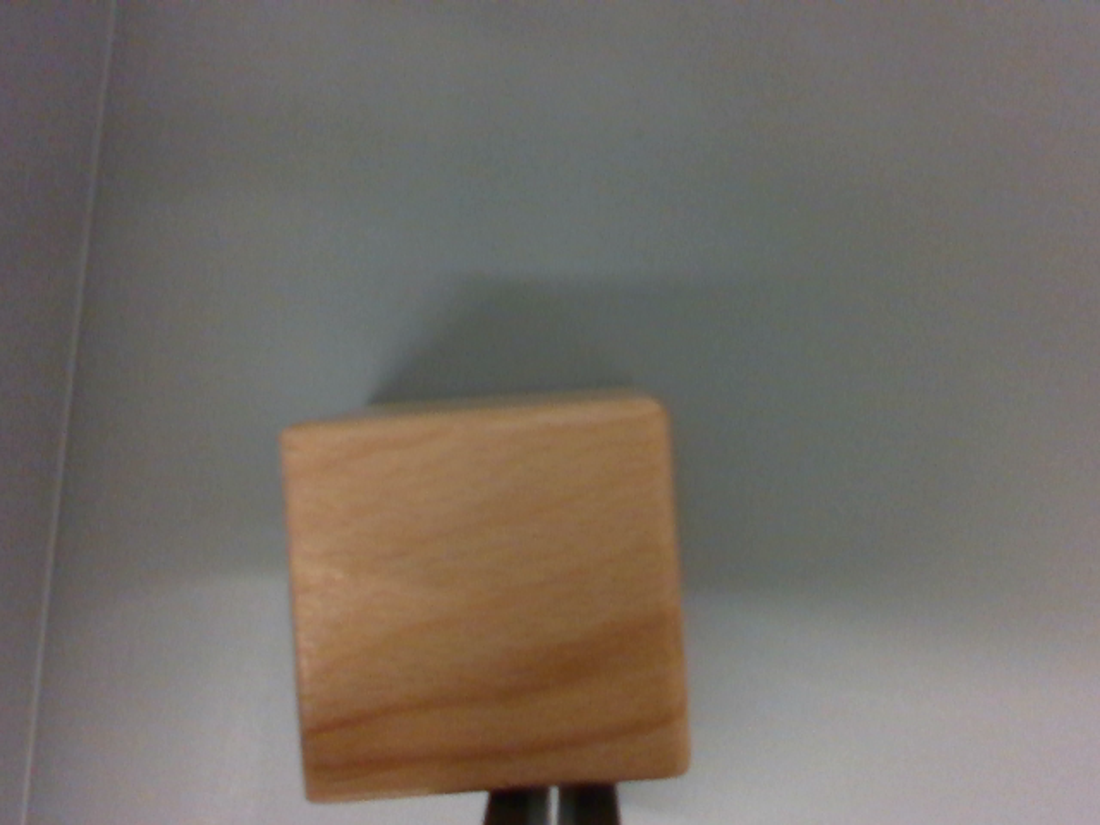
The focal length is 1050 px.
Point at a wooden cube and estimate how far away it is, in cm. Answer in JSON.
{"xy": [487, 597], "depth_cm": 11.7}
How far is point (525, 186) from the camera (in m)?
0.158
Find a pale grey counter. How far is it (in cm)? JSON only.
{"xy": [860, 258], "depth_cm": 15.8}
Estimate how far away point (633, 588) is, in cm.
11.7
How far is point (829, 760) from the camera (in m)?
0.163
